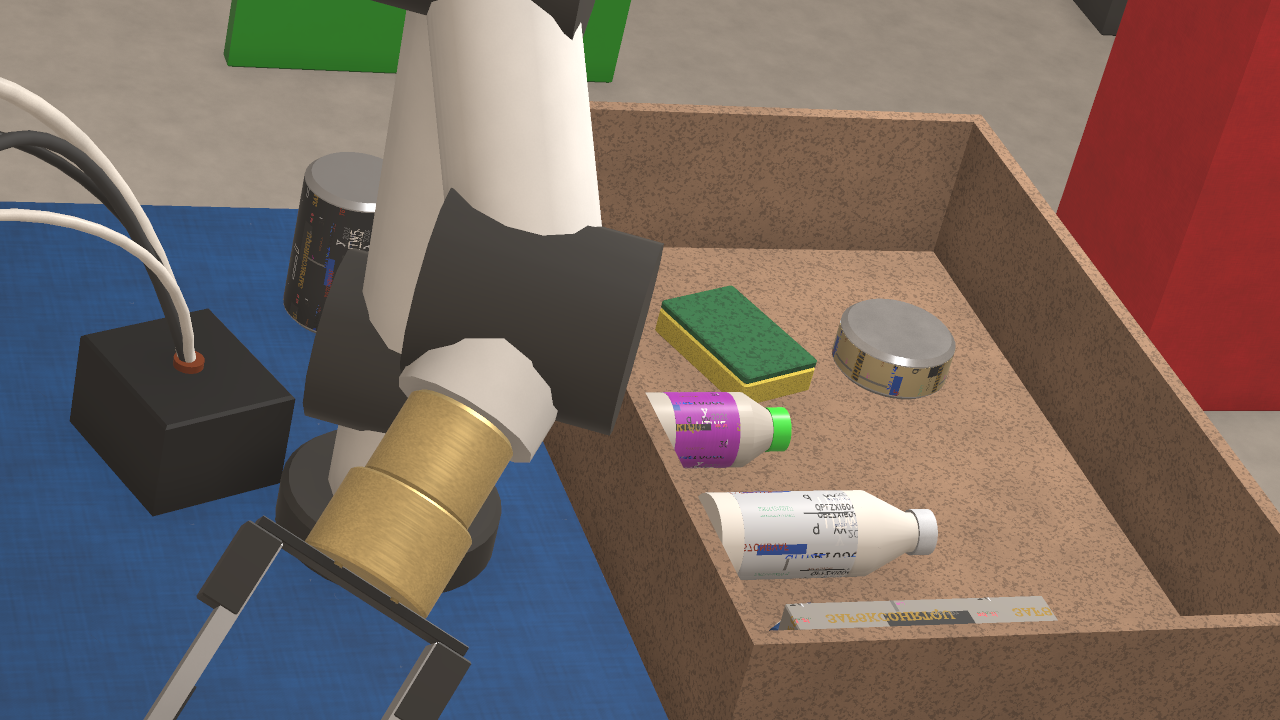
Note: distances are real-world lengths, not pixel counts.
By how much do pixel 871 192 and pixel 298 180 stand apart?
75.55 inches

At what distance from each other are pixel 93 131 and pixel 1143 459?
92.20 inches

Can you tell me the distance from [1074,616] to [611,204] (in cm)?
48.2

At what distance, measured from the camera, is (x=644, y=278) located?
1.507m

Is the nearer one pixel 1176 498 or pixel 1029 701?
pixel 1029 701

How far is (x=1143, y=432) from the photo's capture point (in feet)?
6.536

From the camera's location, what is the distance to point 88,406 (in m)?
1.845

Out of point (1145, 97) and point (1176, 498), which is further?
point (1145, 97)

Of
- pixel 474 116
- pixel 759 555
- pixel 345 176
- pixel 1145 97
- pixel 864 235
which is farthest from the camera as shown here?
pixel 1145 97

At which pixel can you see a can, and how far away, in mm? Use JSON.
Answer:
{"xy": [893, 349], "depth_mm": 2084}

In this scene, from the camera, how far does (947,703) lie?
170.9 centimetres

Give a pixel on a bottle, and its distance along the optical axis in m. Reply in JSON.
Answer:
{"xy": [815, 532], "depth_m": 1.858}

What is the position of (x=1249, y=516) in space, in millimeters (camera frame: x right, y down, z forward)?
(388, 100, 1871)

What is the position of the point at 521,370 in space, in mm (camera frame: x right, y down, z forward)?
(-61, 5, 1502)

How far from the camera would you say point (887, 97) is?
15.168 feet

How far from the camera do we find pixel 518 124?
1.519 meters

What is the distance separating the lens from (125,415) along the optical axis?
1808 millimetres

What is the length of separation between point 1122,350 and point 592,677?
1.573 ft

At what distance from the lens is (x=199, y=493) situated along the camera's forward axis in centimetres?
182.2
